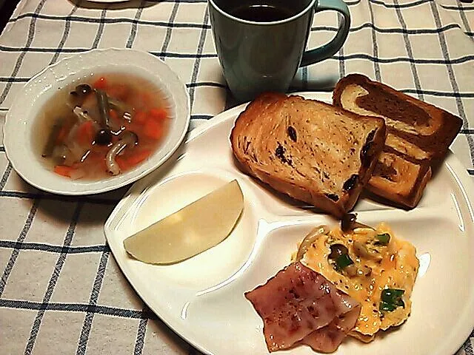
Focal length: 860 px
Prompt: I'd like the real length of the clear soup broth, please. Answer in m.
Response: 0.115

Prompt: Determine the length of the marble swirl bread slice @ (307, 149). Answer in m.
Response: 0.114

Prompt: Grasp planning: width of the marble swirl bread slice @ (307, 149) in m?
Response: 0.078

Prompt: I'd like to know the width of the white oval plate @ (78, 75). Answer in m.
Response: 0.156

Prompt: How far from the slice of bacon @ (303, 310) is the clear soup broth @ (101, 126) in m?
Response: 0.234

